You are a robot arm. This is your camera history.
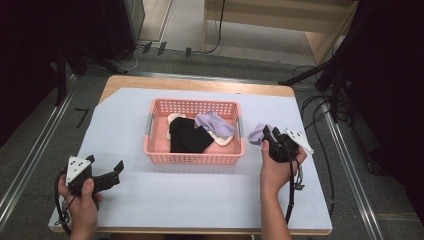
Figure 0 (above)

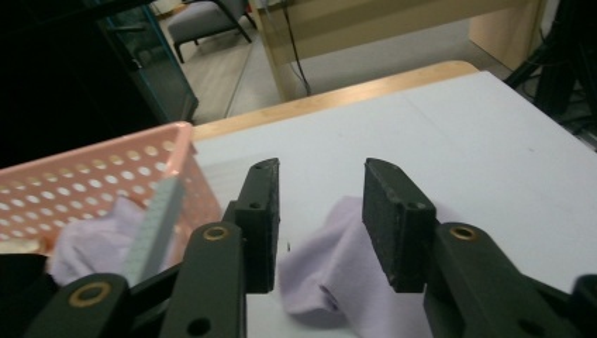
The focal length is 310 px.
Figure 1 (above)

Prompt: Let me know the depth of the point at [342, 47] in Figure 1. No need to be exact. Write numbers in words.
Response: One hundred thirty-five centimetres.

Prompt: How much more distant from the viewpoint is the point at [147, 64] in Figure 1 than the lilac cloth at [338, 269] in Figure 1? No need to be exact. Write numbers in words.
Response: One hundred thirty-three centimetres.

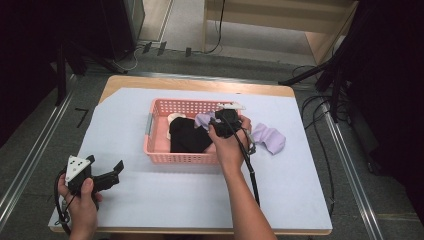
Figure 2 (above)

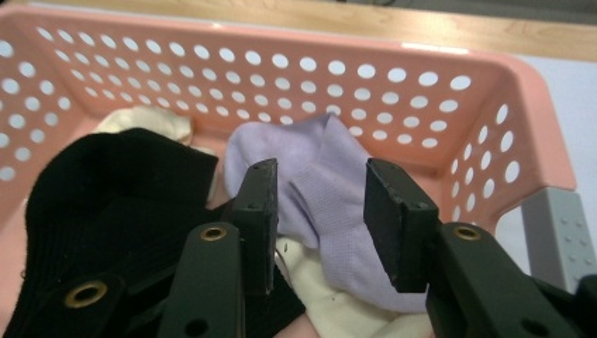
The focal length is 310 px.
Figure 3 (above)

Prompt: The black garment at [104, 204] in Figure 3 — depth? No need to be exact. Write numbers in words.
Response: Sixteen centimetres.

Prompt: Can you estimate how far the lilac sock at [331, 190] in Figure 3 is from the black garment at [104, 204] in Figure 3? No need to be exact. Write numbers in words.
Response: Twelve centimetres.

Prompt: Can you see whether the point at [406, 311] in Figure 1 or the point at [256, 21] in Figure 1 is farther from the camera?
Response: The point at [256, 21] in Figure 1.

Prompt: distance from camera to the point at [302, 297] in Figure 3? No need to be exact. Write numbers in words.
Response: Sixteen centimetres.

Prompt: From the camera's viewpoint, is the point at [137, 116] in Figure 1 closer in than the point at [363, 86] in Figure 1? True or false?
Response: False.

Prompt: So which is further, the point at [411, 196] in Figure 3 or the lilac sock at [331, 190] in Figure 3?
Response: The lilac sock at [331, 190] in Figure 3.

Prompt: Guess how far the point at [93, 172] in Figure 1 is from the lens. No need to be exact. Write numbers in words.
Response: Twenty-four centimetres.

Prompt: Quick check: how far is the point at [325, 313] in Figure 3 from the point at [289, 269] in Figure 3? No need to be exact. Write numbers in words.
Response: Three centimetres.

